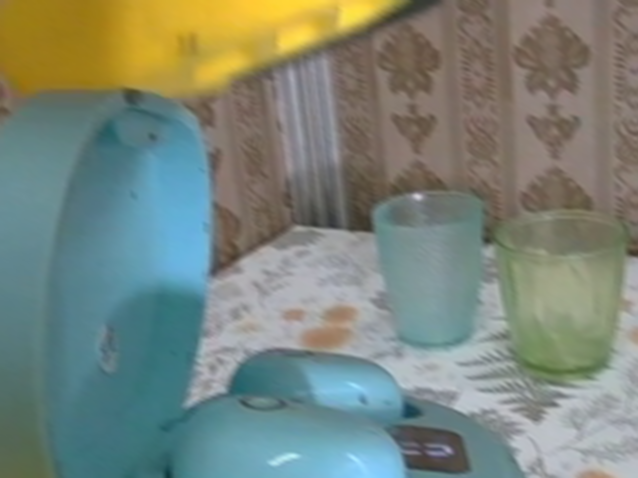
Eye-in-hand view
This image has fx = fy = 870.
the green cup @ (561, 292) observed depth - 52.9 cm
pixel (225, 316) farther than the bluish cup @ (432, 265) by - 12.6 cm
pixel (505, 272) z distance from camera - 55.1 cm
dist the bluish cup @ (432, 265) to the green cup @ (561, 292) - 9.4 cm
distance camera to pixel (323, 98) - 89.8 cm
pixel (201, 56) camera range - 12.3 cm
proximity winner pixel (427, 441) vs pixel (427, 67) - pixel (427, 441)
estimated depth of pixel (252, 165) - 86.9 cm
